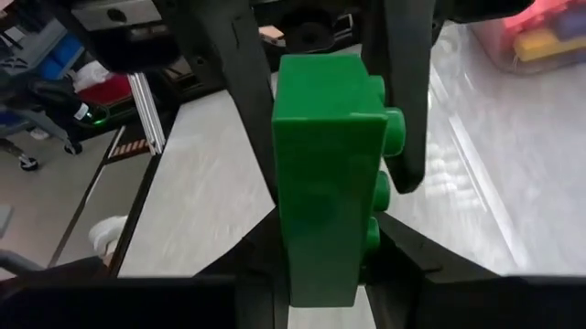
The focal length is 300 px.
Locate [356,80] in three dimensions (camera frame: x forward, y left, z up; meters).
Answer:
(0.064, -0.014, 0.018)

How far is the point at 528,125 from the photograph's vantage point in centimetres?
26.2

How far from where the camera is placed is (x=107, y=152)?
2.17m

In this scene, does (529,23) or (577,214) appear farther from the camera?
(529,23)

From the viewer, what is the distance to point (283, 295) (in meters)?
0.07

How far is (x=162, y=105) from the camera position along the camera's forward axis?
0.51m

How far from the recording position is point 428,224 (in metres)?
0.25

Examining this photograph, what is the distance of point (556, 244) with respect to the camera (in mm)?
206

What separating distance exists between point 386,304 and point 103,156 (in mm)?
2509

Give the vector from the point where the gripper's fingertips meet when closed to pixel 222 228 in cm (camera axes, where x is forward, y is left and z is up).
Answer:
(22.3, 8.8, -5.4)

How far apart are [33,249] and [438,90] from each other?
236.0 centimetres

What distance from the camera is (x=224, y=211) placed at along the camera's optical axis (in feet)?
1.14

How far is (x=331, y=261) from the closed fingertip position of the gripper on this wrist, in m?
0.03

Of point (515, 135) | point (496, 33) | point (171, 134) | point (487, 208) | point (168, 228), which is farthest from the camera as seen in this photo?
point (171, 134)

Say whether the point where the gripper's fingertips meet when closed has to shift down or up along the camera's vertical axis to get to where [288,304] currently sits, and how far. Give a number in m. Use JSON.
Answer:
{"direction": "down", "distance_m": 0.022}

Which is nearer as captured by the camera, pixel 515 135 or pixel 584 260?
pixel 584 260

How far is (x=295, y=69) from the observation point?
70 millimetres

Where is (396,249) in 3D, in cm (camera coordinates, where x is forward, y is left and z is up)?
(6.9, -2.4, -2.0)

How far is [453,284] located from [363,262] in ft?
0.10

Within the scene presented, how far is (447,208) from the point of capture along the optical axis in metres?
0.25

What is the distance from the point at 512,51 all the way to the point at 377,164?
12.57 inches

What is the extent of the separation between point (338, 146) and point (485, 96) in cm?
31.1

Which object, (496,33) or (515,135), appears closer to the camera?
(515,135)

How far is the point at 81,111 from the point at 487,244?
2.293ft

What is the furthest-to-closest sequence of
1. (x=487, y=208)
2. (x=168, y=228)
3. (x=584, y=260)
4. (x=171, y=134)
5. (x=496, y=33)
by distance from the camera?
(x=171, y=134) → (x=168, y=228) → (x=496, y=33) → (x=487, y=208) → (x=584, y=260)

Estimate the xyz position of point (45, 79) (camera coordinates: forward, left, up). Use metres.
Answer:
(0.548, 0.462, 0.160)

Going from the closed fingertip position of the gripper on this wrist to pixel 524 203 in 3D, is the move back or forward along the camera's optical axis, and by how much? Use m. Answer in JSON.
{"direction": "forward", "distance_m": 0.119}
